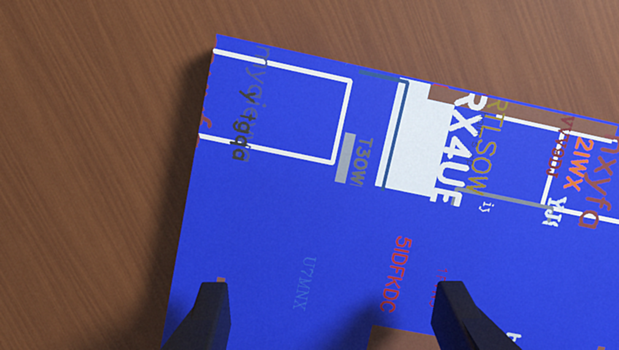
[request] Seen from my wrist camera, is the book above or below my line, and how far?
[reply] up 2.0 centimeters
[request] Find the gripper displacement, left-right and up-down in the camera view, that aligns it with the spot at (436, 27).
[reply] right 4.1 centimeters / up 7.7 centimeters
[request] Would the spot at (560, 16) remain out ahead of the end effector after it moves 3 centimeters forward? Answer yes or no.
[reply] yes
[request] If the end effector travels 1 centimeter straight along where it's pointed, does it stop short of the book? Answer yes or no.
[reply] yes
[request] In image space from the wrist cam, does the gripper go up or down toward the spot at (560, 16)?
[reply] up
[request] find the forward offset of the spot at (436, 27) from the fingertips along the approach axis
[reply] 5.8 centimeters
